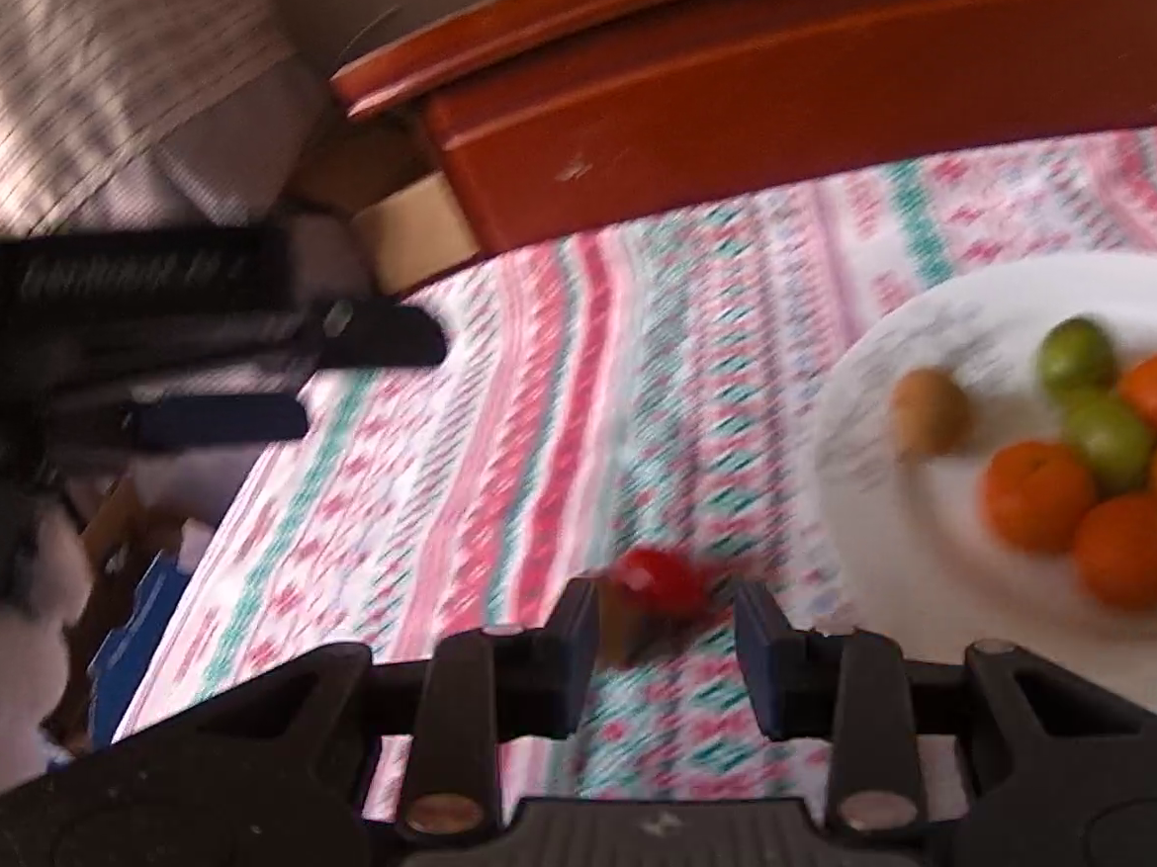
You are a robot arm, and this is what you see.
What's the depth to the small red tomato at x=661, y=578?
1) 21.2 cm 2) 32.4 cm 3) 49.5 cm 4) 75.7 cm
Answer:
1)
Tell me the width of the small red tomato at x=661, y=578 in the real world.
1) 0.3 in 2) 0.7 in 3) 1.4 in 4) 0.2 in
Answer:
2)
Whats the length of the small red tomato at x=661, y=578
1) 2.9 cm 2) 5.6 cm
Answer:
1)
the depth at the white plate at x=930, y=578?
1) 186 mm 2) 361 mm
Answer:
1)
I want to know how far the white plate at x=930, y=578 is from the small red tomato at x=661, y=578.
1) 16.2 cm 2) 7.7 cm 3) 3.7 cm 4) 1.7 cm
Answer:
2)
